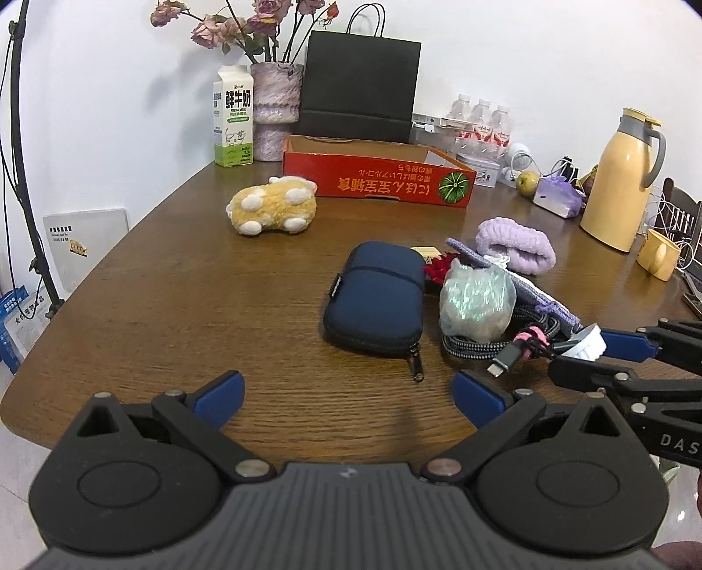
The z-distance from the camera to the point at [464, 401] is 0.124 metres.
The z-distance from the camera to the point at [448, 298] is 0.229 metres.
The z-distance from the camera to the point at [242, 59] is 0.647 metres.
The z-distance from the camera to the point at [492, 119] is 0.763 metres.
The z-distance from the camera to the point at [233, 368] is 0.207 metres.
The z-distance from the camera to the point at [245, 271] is 0.306 metres.
